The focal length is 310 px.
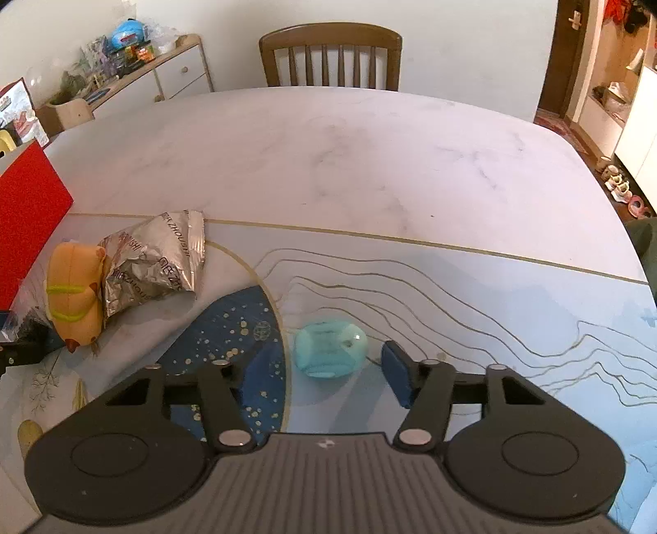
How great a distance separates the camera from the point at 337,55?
78.4cm

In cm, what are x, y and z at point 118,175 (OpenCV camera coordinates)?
(-26.3, -12.9, 30.9)

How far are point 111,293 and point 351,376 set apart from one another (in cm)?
16.1

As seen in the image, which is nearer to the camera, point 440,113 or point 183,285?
point 183,285

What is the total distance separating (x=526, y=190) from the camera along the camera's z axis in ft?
0.793

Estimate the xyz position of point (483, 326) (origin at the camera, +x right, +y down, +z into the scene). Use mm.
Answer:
(96, 30, 169)

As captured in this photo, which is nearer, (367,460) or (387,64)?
(367,460)

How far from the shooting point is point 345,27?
0.675m

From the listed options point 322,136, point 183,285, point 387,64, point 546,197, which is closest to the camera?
point 183,285

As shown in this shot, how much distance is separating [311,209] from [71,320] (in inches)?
7.74

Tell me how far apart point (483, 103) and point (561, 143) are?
754 mm

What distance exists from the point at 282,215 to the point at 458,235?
0.443 ft

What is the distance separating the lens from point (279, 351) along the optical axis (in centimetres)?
17.1

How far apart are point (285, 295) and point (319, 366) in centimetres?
5.9

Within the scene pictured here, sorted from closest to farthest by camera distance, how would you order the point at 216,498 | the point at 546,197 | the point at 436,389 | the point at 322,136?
the point at 216,498, the point at 436,389, the point at 546,197, the point at 322,136

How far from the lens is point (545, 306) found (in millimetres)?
173

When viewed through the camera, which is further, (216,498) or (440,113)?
(440,113)

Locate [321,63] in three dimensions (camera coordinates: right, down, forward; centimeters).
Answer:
(-1.8, -68.5, 81.3)

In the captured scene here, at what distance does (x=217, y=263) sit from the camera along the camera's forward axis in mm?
211

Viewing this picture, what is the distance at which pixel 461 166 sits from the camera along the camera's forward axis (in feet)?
0.860

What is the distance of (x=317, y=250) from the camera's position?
211 millimetres

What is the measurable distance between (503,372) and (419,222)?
0.521 ft

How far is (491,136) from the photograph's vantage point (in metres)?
0.298
